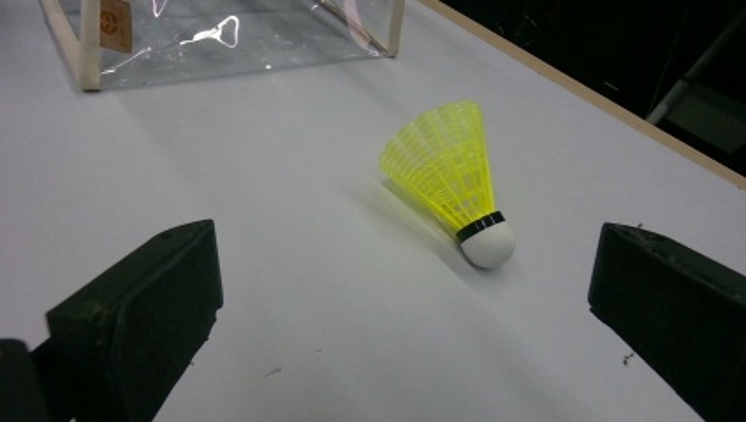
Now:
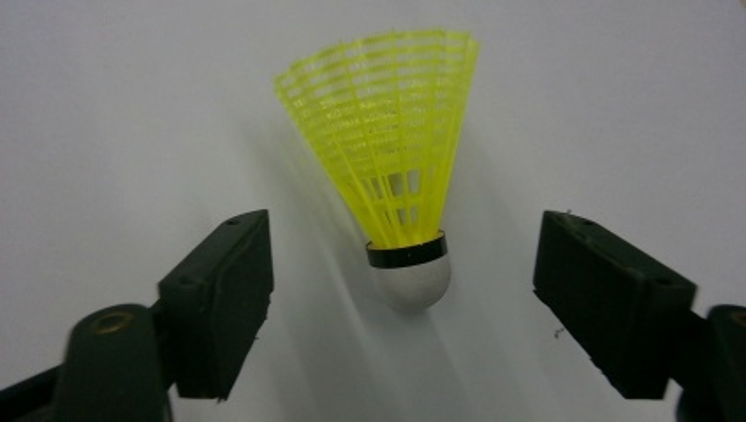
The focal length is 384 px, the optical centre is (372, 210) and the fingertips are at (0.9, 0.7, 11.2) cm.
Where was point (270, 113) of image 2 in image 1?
[366, 183]
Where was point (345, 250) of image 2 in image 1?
[438, 247]
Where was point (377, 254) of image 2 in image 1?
[463, 229]
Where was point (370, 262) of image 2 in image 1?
[457, 244]
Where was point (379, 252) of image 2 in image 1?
[464, 227]
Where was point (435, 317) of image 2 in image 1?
[508, 279]
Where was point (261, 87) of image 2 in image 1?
[360, 170]
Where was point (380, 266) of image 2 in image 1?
[465, 238]
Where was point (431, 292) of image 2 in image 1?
[504, 250]
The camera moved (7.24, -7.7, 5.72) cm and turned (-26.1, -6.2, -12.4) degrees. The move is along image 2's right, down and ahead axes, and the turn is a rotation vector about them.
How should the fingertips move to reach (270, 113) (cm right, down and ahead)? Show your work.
In image 1: (366, 183)
Lens distortion: small
Corrected for the turn = (366, 183) rotated by (26.1, 6.2, 12.4) degrees = (439, -8)
Shift in x = 439 − 270 = 169 px
Pixels from centre = 439 − 372 = 67 px
Depth = (focal length × move right − pixels from centre × move ahead) / shift = (384 × 7.24 − 67 × 5.72) / 169 = (2780.16 − 383.24) / 169 = 2396.92 / 169 = 14.2 cm
Right of the camera = (x − centre x) × depth / focal length = (270 − 372) × 14.2 / 384 = -3.8 cm
Down from the camera = (y − centre y) × depth / focal length = (113 − 210) × 14.2 / 384 = -3.6 cm
Offset = (right, down, depth) − fingertips = (-3.8, -3.6, 14.2) − (0.9, 0.7, 11.2) = (-4.7, -4.3, 3.0) cm
Would closing now pinch that exact spot? no
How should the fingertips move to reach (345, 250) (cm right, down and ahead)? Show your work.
In image 1: (438, 247)
Lens distortion: small
Corrected for the turn = (438, 247) rotated by (26.1, 6.2, 12.4) degrees = (497, 86)
Shift in y = 86 − 250 = -164 px
Pixels from centre = 86 − 210 = -124 px
Depth = (focal length × move down − pixels from centre × move ahead) / shift = (384 × (-7.7) − (-124) × 5.72) / (-164) = (-2956.8 − (-709.28)) / (-164) = -2247.52 / (-164) = 13.7 cm
Right of the camera = (x − centre x) × depth / focal length = (345 − 372) × 13.7 / 384 = -1.0 cm
Down from the camera = (y − centre y) × depth / focal length = (250 − 210) × 13.7 / 384 = 1.4 cm
Offset = (right, down, depth) − fingertips = (-1.0, 1.4, 13.7) − (0.9, 0.7, 11.2) = (-1.9, 0.7, 2.5) cm
Would closing now pinch that exact spot? no
